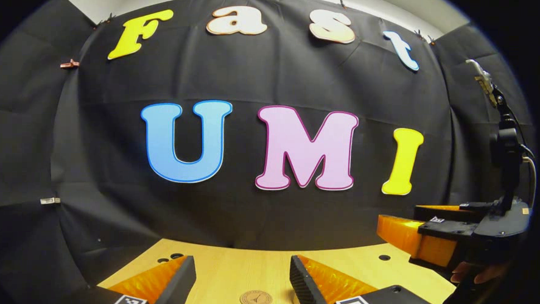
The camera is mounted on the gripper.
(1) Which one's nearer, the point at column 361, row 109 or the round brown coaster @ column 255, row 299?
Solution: The round brown coaster @ column 255, row 299.
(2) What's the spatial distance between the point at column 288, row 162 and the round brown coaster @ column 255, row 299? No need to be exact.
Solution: Approx. 497 mm.
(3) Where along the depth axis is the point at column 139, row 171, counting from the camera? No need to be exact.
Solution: Approx. 608 mm.
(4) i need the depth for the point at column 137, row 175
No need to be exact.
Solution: Approx. 608 mm.
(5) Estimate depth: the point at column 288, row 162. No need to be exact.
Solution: Approx. 651 mm.
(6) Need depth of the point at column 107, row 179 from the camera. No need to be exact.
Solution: Approx. 573 mm.
